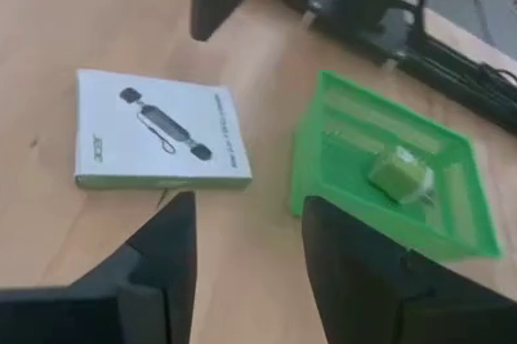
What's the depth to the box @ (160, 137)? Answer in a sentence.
The depth of the box @ (160, 137) is 28.1 centimetres.
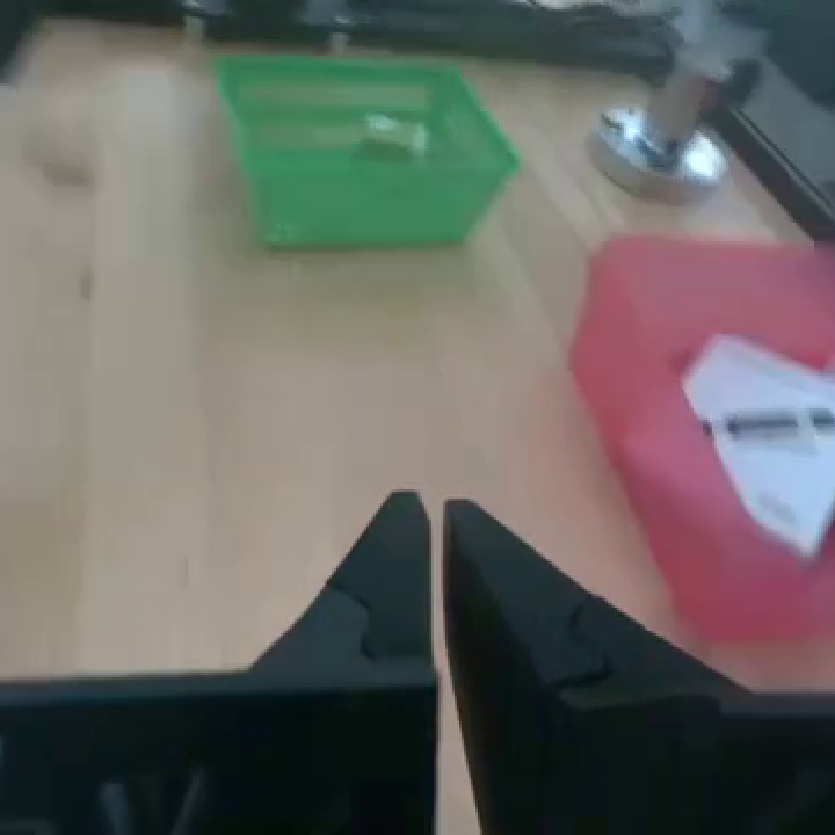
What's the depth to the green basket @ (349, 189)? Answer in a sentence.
The depth of the green basket @ (349, 189) is 38.4 centimetres.
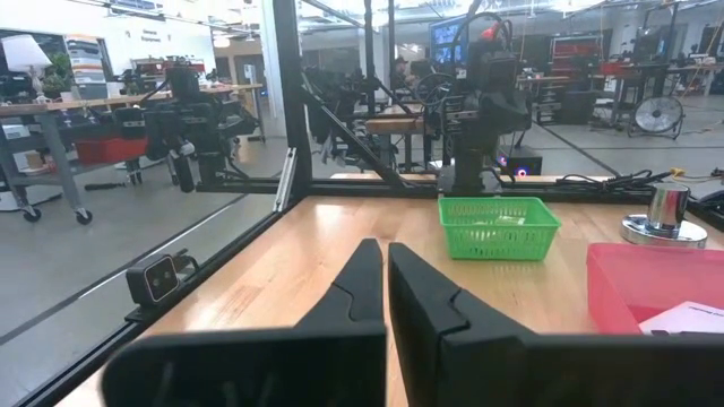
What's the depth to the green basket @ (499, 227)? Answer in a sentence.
The depth of the green basket @ (499, 227) is 47.5 centimetres.
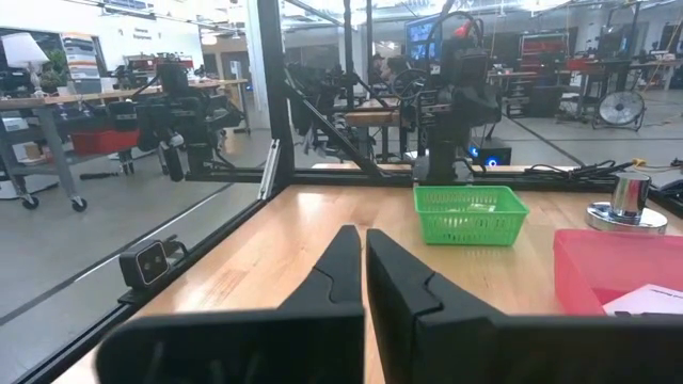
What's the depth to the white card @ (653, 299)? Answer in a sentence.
The depth of the white card @ (653, 299) is 33.7 centimetres.
